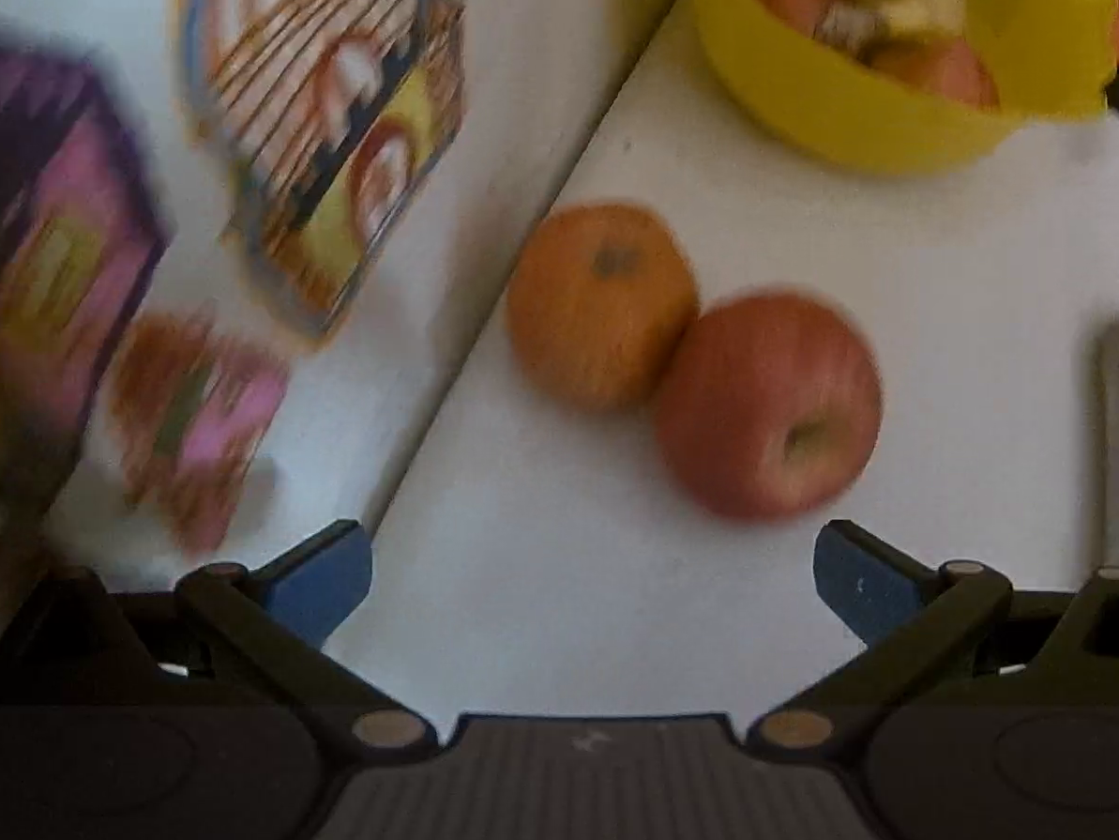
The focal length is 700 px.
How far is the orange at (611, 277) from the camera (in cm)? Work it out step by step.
Real size ≈ 6.8 cm
Endpoints: (545, 393), (651, 210)
Size in the image = √((651 − 545)² + (393 − 210)²) = 211 px
Depth = focal length × real size / size in the image = 700 × 6.8 / 211 = 22.6 cm
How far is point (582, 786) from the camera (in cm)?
5.0
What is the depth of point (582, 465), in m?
0.235
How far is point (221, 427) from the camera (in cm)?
12.3
